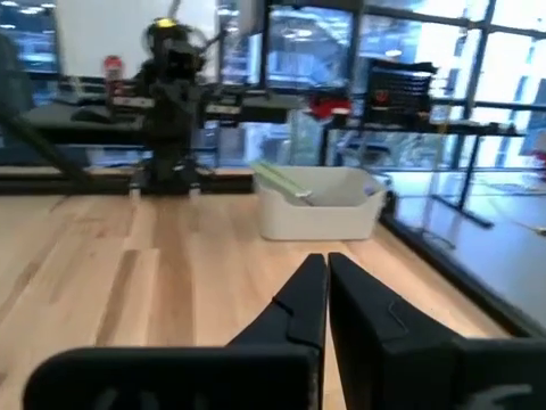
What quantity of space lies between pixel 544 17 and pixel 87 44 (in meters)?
4.763

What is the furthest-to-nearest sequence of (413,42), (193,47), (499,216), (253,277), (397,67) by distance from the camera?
(413,42) → (499,216) → (397,67) → (193,47) → (253,277)

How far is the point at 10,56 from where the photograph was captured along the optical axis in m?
2.370

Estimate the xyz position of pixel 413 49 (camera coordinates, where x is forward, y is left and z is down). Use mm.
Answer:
(3820, -1493, -1648)

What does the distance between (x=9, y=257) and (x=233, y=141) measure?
10.061 ft

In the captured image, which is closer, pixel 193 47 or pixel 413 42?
pixel 193 47

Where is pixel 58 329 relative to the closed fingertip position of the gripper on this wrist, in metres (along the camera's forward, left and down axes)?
(0.244, 0.217, 0.098)

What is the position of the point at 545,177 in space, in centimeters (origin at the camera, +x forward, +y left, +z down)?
(444.4, -344.4, -35.2)

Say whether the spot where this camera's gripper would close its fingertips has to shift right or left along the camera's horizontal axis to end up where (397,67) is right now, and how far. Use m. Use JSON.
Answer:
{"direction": "right", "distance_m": 0.783}

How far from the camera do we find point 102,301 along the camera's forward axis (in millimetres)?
397

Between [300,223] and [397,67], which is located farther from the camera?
[397,67]

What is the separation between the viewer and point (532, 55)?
4192 mm

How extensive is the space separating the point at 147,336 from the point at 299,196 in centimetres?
34.6

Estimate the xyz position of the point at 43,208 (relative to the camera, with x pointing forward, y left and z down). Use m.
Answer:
(0.616, 0.373, 0.007)

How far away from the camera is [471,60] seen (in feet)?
13.146

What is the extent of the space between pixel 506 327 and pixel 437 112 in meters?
2.574

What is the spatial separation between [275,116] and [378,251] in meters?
0.677

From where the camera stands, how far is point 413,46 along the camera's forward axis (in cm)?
381.2

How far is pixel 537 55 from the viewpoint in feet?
13.799

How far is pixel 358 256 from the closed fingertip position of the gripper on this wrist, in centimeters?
43.1

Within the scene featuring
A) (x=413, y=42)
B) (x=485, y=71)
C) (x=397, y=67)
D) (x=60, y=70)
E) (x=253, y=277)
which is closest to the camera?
(x=253, y=277)

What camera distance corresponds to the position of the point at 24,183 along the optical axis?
2.194 feet

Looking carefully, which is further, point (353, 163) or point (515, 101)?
point (515, 101)

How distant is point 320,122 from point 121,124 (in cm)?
188.0

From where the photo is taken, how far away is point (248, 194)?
75.2 cm

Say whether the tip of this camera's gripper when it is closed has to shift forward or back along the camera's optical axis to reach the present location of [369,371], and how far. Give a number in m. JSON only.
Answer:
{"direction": "back", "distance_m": 0.044}

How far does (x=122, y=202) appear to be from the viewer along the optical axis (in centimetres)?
66.8
